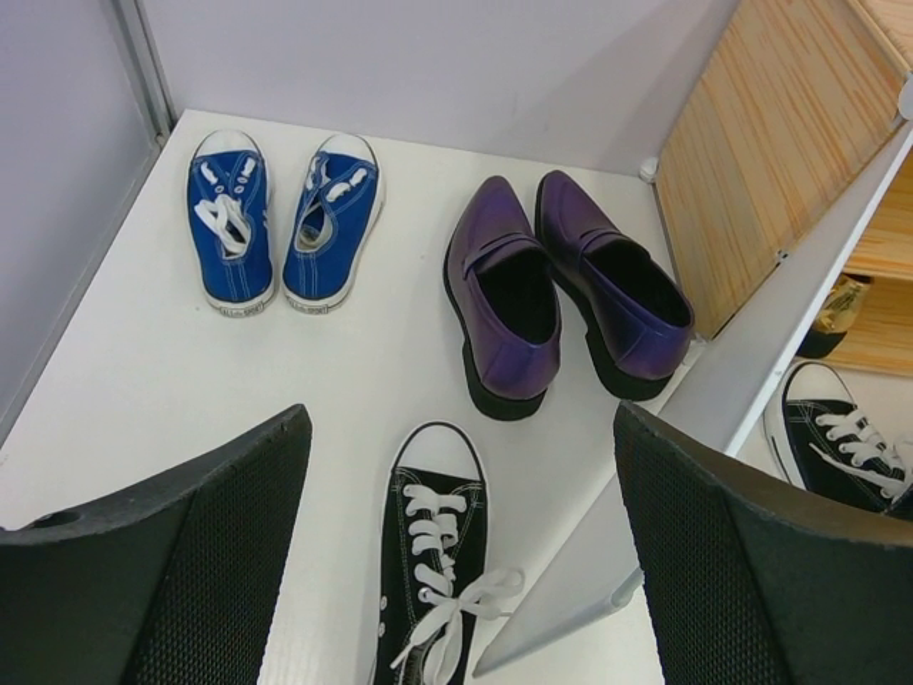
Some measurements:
If the photo is rotated 90 degrees clockwise, which ends up farther left: the black shoe at column 435, row 591 or the dark purple pointed dress shoe at column 500, row 286?
Answer: the black shoe
Scanning this photo from bottom to top, which of the dark purple pointed dress shoe at column 500, row 286 or the black shoe at column 435, row 591 do you reach last?
Answer: the dark purple pointed dress shoe
